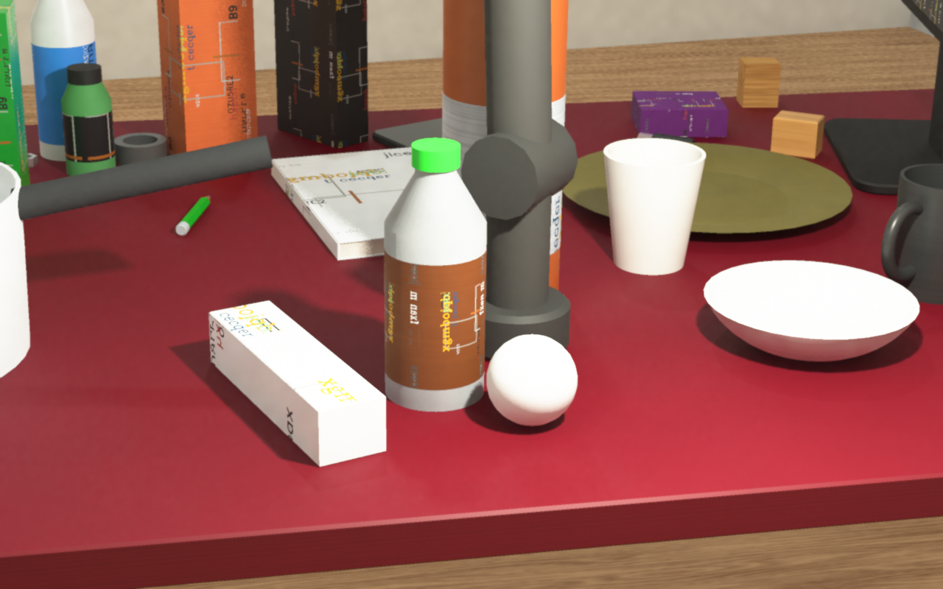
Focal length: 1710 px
Query: Report the depth difference of the block located at x=758, y=82 with respect to the pencil located at x=192, y=216.
A. 0.71 meters B. 0.36 meters C. 1.40 meters
Result: B
Query: whether point x=123, y=34 is farther from the viewer than point x=447, y=174
A. No B. Yes
Result: B
Query: What's the z-distance of the box located at x=298, y=383 from the camera?
A. 0.51 meters B. 1.03 meters
Result: B
Query: Let me know the depth of point x=873, y=215.
A. 1.46 meters B. 3.12 meters
Result: A
